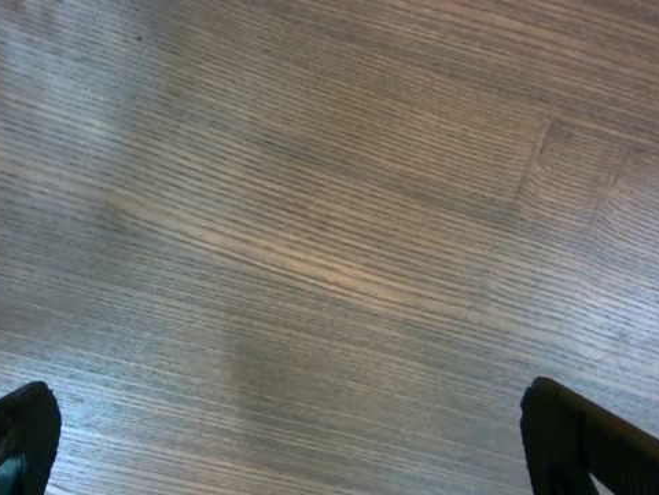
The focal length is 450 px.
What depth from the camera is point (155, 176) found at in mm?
179

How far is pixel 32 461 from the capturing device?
0.08m

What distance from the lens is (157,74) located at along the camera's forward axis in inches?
6.88

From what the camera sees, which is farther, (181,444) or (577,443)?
(181,444)

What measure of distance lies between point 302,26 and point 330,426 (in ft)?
0.56

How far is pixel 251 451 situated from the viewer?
196 millimetres

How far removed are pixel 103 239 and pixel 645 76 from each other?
24.0cm

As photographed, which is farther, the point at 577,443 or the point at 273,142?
the point at 273,142

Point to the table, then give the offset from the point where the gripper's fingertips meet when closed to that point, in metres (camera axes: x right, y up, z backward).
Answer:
[290, 206], offset (-0.007, 0.051, -0.092)

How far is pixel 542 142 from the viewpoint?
0.651ft

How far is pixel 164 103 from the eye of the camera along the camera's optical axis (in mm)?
176

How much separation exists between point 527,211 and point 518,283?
0.105 feet

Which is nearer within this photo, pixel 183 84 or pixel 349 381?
pixel 183 84

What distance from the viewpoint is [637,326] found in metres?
0.21

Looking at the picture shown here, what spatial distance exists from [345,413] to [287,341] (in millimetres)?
42

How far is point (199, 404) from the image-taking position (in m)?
0.19

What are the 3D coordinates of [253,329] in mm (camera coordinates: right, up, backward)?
(-33, -35, -190)

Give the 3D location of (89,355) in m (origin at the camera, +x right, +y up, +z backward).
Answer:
(-0.103, -0.046, -0.182)
